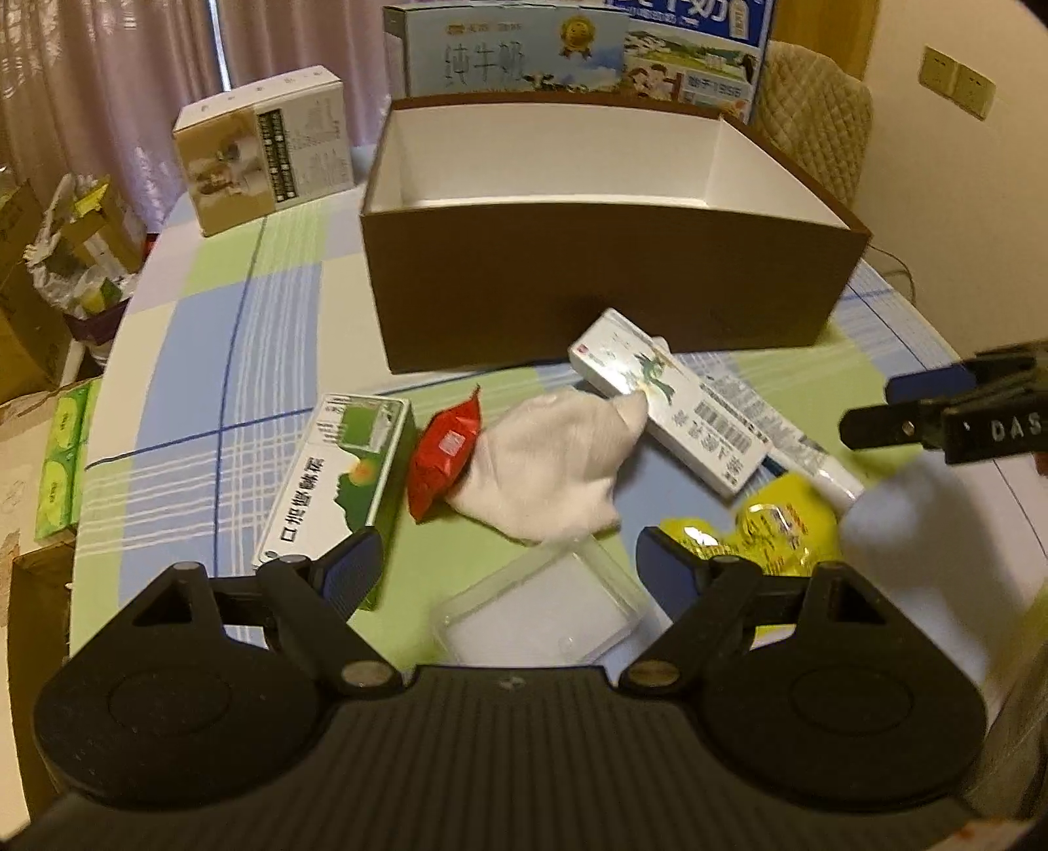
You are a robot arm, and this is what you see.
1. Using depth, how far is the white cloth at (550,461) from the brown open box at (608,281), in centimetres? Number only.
11.6
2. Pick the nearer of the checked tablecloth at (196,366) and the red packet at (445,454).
red packet
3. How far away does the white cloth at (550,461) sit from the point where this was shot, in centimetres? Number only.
23.6
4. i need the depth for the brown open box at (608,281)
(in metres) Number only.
0.276
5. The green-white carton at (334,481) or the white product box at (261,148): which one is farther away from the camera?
white product box
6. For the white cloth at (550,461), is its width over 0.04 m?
yes
